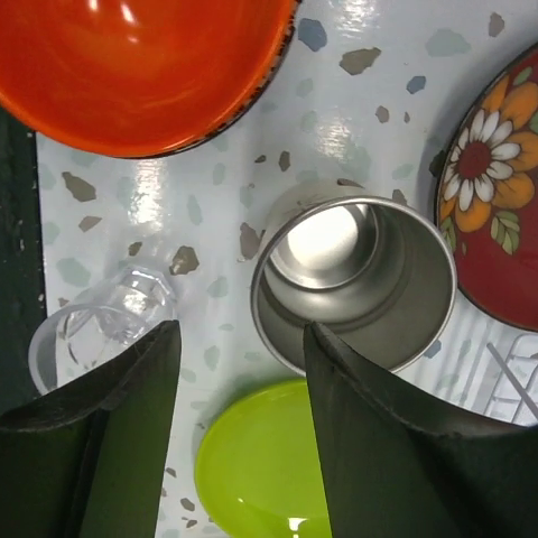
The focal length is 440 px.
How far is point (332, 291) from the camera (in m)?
0.256
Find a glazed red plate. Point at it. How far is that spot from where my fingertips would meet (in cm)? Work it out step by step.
Where the fingertips would meet: pixel (240, 328), depth ≈ 14.9 cm
Glazed red plate: pixel (516, 193), depth ≈ 22.6 cm
Ahead = object depth − fingertip depth = 22.6 − 14.9 = 7.7 cm
Right of the fingertips ≈ 14.2 cm
Down from the fingertips ≈ -6.1 cm
Straight-line distance = √(ahead² + right² + down²) = √(7.7² + 14.2² + (-6.1)²) = 17.3 cm
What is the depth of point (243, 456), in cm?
29.8
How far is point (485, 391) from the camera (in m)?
0.280
